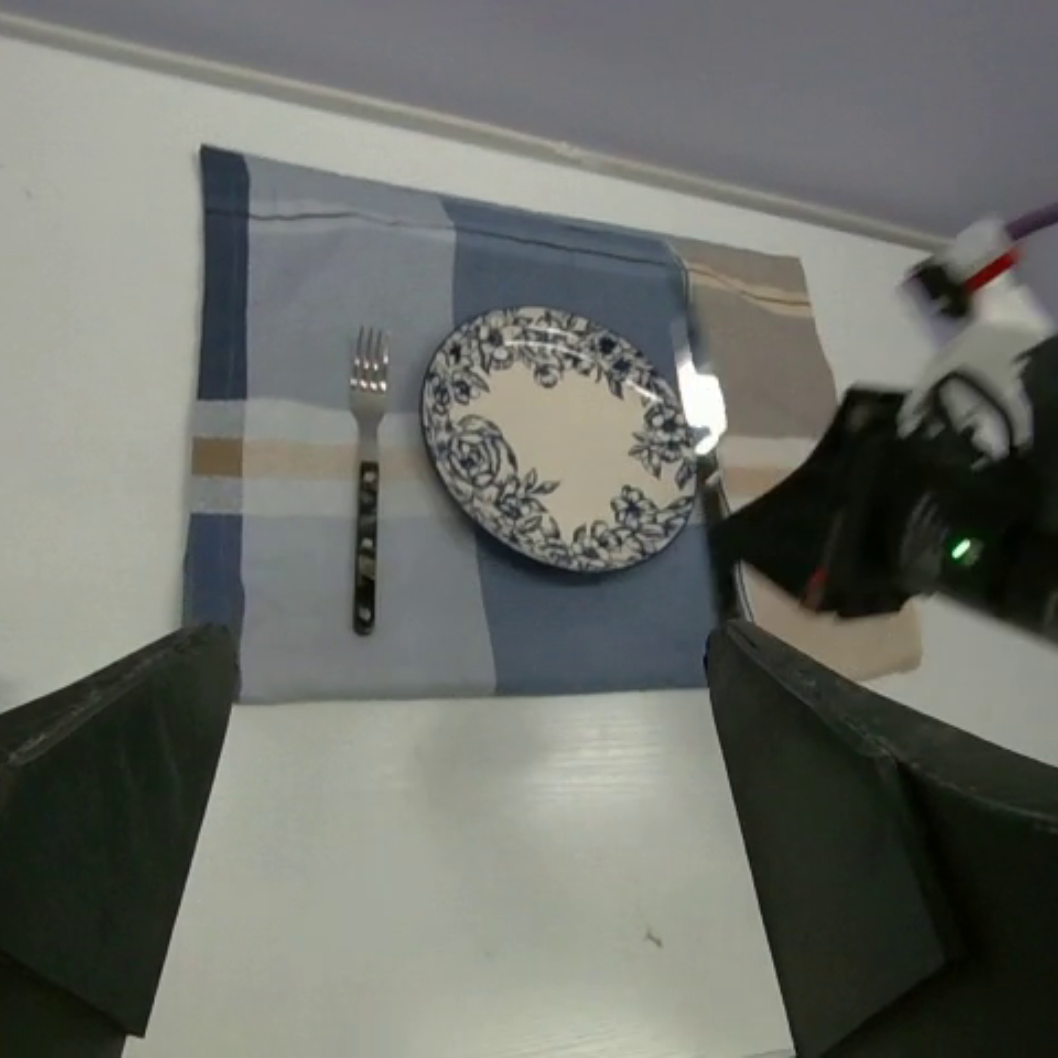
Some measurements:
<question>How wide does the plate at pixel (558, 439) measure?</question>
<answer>21 centimeters</answer>
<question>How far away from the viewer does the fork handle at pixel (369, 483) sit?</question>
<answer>56 centimeters</answer>
